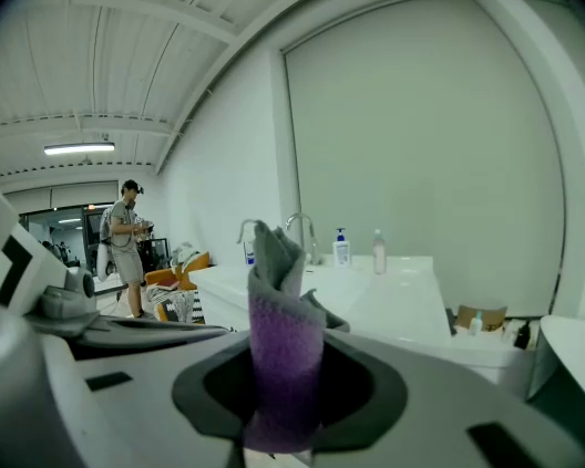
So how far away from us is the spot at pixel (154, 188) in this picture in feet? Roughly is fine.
11
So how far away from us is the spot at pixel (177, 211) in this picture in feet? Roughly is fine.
8
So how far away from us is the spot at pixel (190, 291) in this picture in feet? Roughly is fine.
4
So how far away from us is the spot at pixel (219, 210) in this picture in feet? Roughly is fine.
5
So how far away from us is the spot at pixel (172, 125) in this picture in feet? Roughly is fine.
7
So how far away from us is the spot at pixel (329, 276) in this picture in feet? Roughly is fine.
2
